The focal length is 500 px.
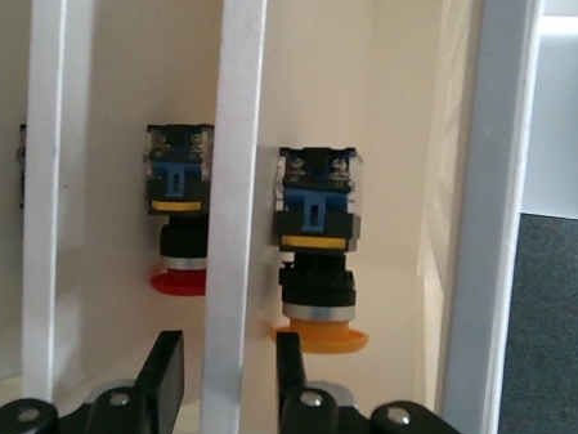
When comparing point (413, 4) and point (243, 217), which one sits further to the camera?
point (413, 4)

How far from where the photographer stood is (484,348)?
0.123 meters

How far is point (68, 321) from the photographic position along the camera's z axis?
0.170 meters

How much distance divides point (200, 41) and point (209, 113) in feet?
0.135

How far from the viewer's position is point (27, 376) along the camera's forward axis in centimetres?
16.5

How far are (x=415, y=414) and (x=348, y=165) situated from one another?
0.098m

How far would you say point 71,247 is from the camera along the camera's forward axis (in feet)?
0.548

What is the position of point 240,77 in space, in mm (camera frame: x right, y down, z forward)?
(-13, -38, 133)

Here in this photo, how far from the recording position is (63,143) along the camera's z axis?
156 mm

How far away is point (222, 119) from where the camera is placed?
0.136 m

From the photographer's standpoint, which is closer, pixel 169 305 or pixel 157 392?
pixel 157 392

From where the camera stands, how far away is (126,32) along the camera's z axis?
7.21 inches

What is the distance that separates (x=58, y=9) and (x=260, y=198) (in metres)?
0.086

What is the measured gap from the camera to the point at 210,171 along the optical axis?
216mm

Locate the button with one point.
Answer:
(316,260)

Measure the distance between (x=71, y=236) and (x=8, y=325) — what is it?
0.103 m

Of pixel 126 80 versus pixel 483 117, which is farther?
pixel 126 80

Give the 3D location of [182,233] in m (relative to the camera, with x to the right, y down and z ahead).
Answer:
(-0.048, 0.007, 0.223)
